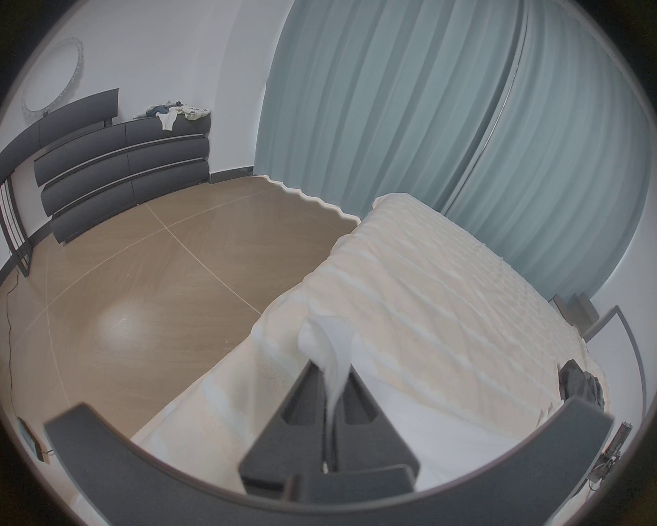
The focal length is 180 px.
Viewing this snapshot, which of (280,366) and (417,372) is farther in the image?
(417,372)

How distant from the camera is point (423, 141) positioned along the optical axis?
86.6 cm

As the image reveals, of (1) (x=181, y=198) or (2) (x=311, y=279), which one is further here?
(1) (x=181, y=198)

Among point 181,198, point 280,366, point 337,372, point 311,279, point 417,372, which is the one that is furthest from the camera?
point 181,198

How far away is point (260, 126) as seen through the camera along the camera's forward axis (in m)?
1.25

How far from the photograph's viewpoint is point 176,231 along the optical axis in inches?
30.12

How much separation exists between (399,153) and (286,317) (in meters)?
1.20

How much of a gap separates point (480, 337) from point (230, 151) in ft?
5.91

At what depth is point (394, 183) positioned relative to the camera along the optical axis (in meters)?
1.09

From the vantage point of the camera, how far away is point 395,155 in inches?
39.27

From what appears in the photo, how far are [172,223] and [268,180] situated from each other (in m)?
0.99

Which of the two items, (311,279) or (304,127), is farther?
(304,127)

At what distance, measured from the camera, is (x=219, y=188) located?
1210 mm

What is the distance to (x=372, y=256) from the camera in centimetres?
33.2

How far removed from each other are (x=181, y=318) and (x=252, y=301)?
0.27 m

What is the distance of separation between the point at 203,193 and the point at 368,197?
4.010ft

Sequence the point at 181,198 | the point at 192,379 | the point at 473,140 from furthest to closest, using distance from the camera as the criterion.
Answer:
the point at 181,198, the point at 473,140, the point at 192,379

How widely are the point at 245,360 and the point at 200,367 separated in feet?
1.51

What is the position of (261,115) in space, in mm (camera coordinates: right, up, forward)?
(-558, 1246, 1177)

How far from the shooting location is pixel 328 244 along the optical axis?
1.07 meters

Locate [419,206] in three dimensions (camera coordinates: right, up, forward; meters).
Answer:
(0.423, 0.261, 0.748)

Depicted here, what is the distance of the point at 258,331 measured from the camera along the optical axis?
0.602ft

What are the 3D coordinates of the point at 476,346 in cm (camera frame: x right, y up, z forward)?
(25.6, -14.4, 23.1)
